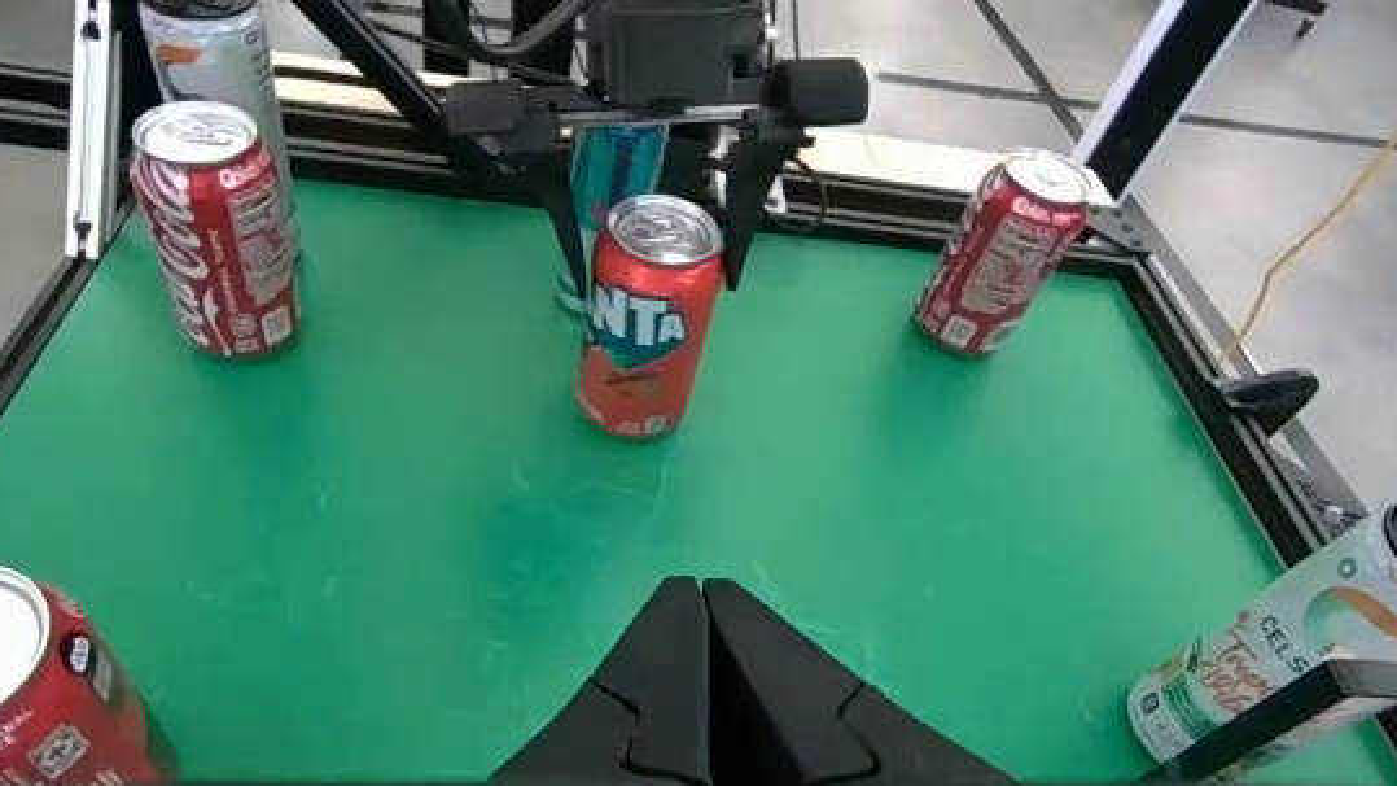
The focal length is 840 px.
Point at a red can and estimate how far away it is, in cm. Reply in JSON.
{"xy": [211, 190], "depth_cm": 39.0}
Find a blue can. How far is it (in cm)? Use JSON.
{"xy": [615, 151], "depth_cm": 45.0}
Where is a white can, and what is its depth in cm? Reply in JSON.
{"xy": [1351, 608], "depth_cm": 30.2}
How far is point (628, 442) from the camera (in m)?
0.478
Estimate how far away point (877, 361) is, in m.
0.554
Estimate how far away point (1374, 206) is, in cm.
287.2
